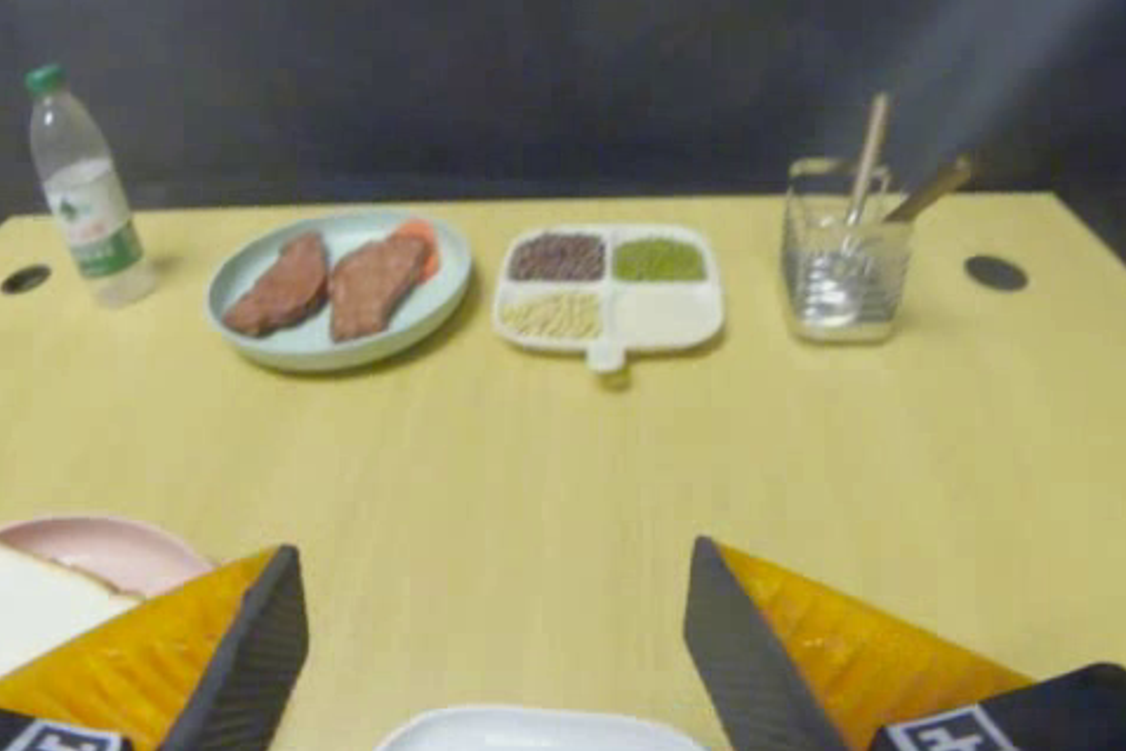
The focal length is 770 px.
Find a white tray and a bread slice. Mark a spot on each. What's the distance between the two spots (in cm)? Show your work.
White tray: at (658, 316), depth ≈ 52.7 cm
Bread slice: at (8, 606), depth ≈ 28.9 cm
Offset in the image plane ≈ 38.5 cm
Depth offset = 52.7 - 28.9 = 23.8 cm
Straight-line distance = sqrt(offset in the image plane^2 + depth offset^2) = sqrt(38.5^2 + 23.8^2) = 45.3 cm
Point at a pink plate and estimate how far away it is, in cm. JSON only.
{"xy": [102, 547], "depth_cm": 35.4}
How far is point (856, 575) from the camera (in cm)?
33.3
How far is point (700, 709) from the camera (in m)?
0.279
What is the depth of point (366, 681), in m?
0.304
